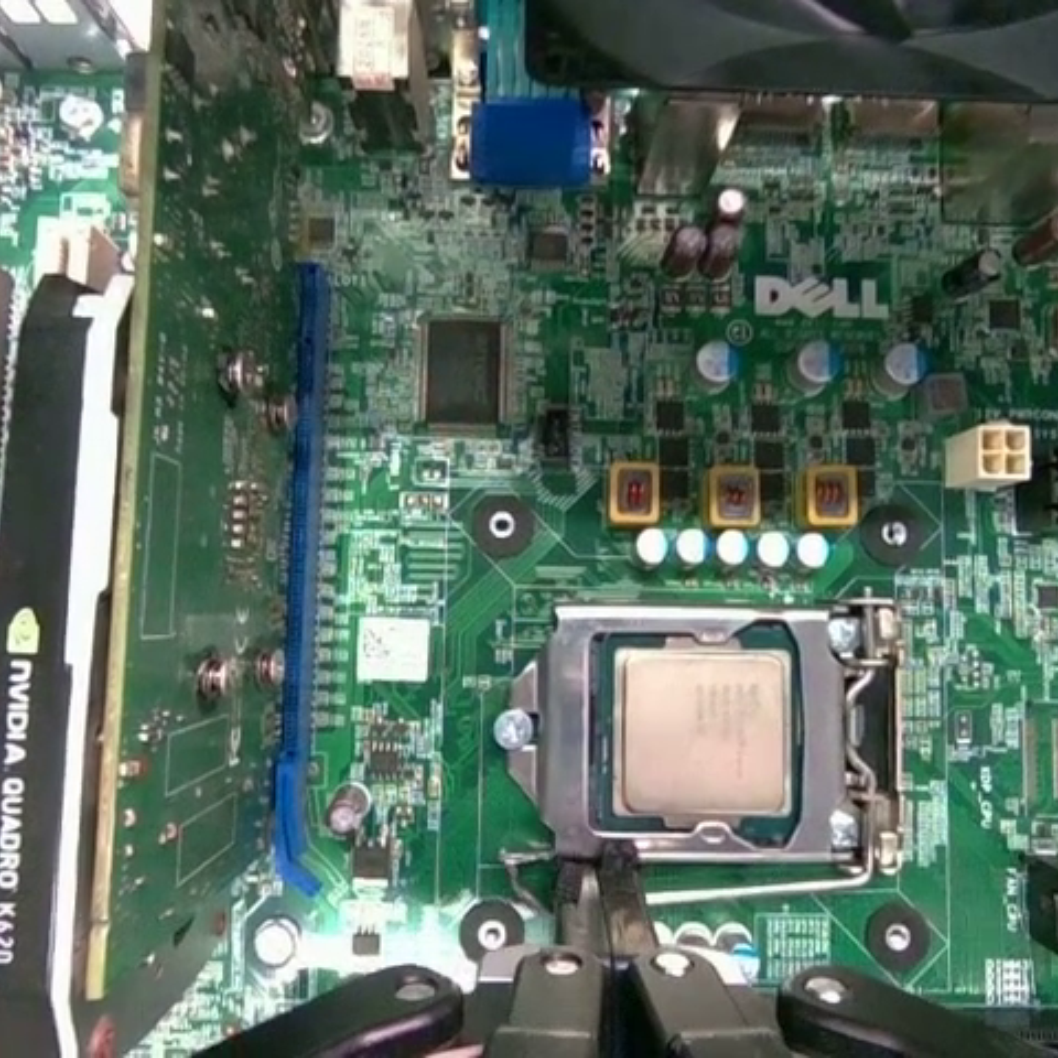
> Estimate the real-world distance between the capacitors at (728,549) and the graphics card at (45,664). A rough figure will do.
4 inches
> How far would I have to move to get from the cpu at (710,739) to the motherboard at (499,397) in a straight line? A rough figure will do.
3 inches
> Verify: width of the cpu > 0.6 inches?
yes
